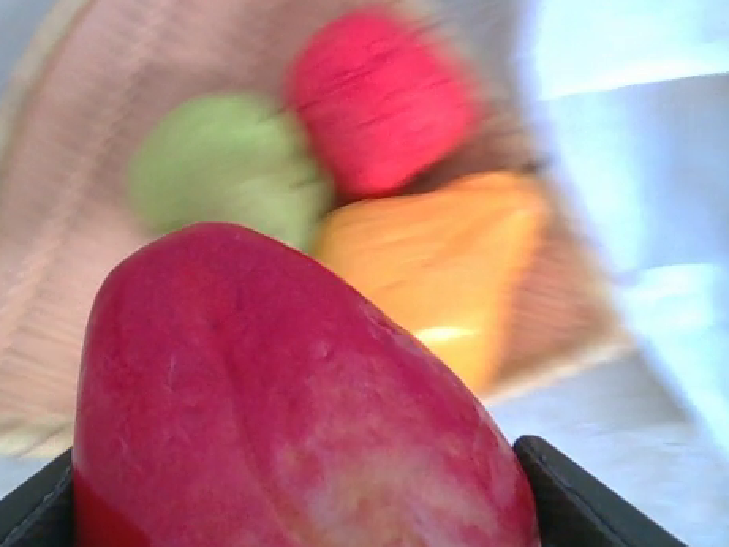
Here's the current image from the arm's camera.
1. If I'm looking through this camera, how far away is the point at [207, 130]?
0.186 m
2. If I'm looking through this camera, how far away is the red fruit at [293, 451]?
0.072 m
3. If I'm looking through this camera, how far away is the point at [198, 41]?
0.226 m
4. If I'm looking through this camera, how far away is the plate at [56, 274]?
0.209 m
